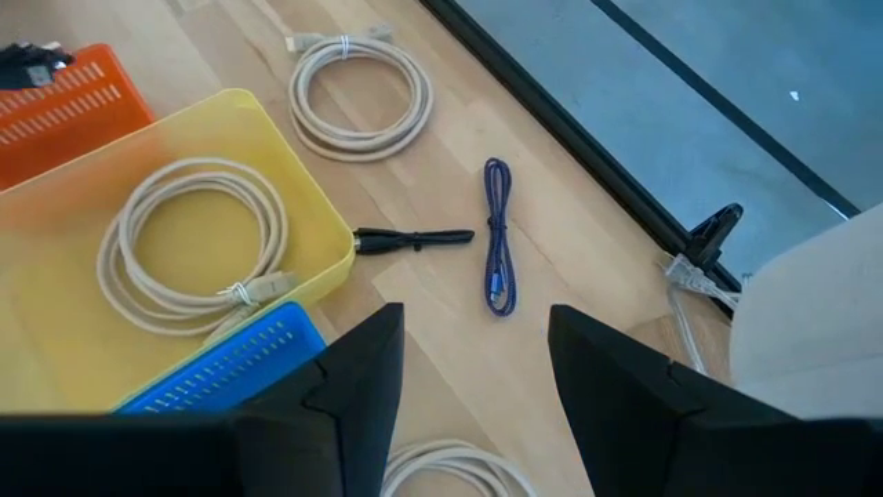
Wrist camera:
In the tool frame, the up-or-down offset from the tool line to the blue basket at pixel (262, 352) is 135 millimeters down.
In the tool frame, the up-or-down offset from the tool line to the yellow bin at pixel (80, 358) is 147 millimeters down.
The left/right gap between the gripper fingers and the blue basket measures 142 millimeters left.
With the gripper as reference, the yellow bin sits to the left.
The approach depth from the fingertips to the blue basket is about 186 millimeters.
